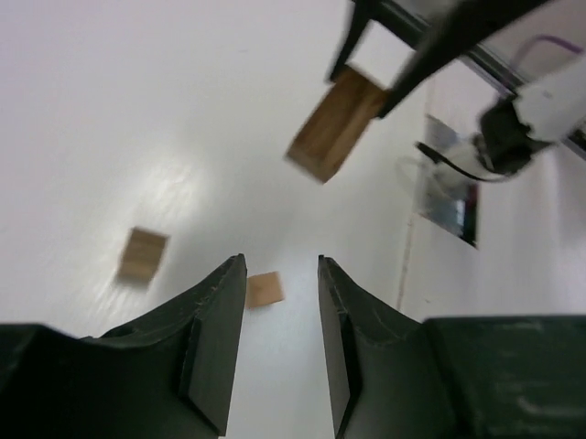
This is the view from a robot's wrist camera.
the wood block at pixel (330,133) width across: 1.1 inches
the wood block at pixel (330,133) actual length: 2.4 inches
